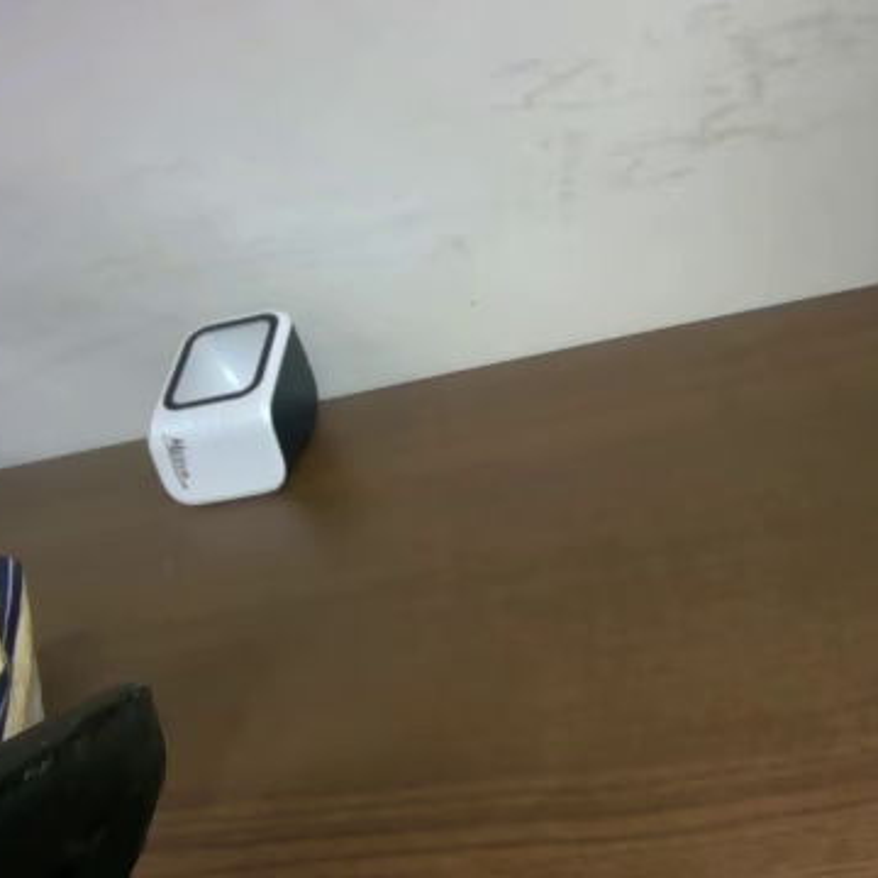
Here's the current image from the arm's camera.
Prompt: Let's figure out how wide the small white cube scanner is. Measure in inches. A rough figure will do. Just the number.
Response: 5

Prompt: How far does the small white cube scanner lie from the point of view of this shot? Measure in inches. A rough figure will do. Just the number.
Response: 20

